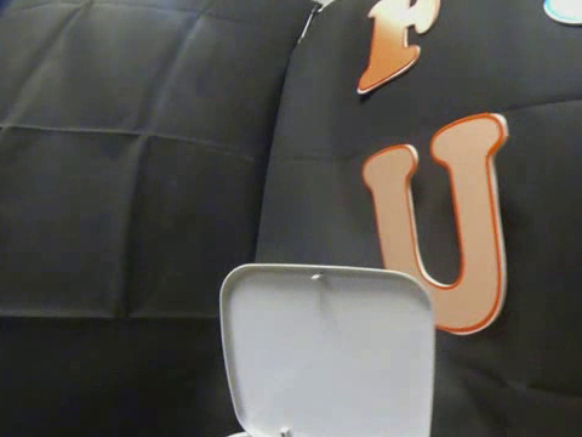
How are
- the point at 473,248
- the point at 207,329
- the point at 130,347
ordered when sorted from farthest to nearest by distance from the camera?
the point at 207,329 → the point at 130,347 → the point at 473,248

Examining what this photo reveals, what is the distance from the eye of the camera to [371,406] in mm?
277

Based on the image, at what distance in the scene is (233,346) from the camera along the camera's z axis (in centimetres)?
33.2

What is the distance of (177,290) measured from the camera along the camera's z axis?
0.794 meters

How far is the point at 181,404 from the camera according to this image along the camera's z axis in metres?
0.746

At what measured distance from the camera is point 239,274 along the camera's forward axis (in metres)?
0.329

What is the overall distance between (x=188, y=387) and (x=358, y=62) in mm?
818

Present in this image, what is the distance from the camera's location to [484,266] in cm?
39.4

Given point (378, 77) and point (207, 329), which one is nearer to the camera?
point (378, 77)

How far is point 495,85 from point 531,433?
0.518 metres

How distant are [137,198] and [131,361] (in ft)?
1.188

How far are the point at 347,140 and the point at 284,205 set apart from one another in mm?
222

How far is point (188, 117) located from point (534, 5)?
2.337 ft

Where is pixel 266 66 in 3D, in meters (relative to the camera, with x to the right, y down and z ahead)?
(-0.102, -0.446, 0.954)

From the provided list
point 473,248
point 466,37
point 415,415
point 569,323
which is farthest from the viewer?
point 466,37

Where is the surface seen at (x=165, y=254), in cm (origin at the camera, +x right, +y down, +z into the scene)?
(-27.2, 7.0, 79.5)

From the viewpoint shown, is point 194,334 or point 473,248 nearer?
point 473,248

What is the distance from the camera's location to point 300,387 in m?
0.304

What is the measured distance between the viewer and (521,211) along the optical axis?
375mm

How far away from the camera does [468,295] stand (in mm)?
415

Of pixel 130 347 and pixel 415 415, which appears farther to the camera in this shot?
pixel 130 347

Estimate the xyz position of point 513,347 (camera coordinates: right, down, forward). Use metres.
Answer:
(0.249, 0.167, 0.362)

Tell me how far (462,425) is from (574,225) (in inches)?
13.79
